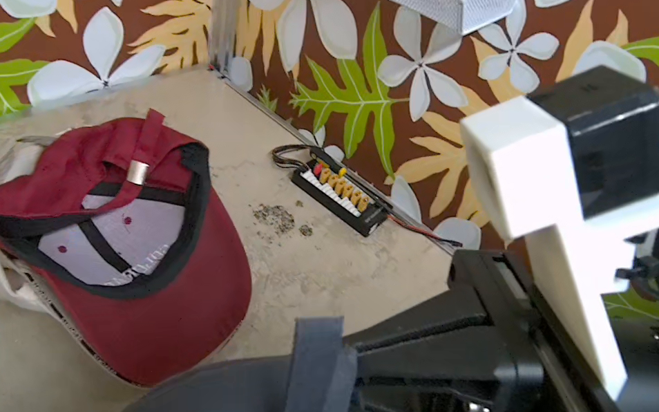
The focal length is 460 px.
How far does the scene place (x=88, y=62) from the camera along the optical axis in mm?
715

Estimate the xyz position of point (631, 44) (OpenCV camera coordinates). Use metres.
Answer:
(0.316, -0.158, 0.491)

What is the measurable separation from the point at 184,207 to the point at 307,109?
40.1 cm

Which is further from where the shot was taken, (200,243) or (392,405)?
(200,243)

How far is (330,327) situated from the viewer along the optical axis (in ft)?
0.513

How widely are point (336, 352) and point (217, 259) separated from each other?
318 mm

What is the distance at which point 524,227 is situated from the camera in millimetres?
129

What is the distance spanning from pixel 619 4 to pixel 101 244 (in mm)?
582

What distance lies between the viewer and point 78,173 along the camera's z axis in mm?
450

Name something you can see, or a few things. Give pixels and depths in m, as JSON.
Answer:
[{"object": "strap", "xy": [307, 388], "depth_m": 0.151}]

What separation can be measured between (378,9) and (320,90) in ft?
0.564

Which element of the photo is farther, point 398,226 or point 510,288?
point 398,226

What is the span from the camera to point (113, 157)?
1.503 ft

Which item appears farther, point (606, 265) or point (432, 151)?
point (432, 151)

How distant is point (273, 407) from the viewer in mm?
152

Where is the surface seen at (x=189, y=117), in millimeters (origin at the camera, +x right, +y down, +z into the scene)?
(-218, -128, 726)

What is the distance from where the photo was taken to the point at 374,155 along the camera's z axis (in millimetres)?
773

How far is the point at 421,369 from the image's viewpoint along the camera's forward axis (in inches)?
6.13
